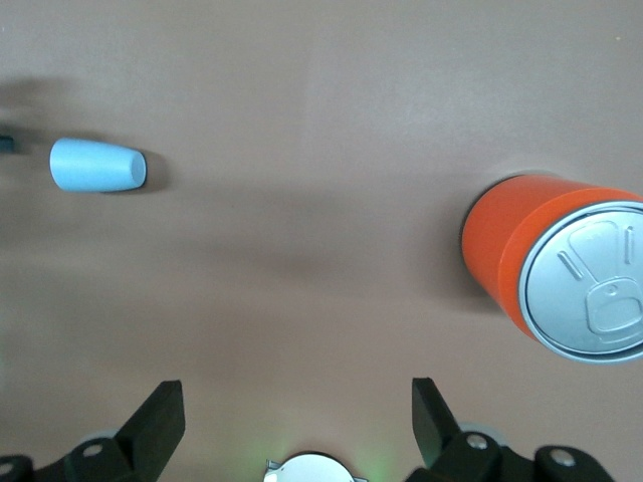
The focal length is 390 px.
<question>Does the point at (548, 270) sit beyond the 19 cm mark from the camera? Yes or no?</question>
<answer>Yes.</answer>
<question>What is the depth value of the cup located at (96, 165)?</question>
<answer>The cup located at (96, 165) sits about 54 cm away.</answer>
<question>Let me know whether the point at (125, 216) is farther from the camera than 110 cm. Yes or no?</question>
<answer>No.</answer>
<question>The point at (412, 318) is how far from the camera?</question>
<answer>It's roughly 61 cm from the lens.</answer>
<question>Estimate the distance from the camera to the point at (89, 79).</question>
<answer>58 cm.</answer>
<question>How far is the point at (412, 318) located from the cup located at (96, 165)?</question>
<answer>~52 cm</answer>
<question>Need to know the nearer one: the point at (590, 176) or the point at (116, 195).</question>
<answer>The point at (590, 176) is closer to the camera.</answer>
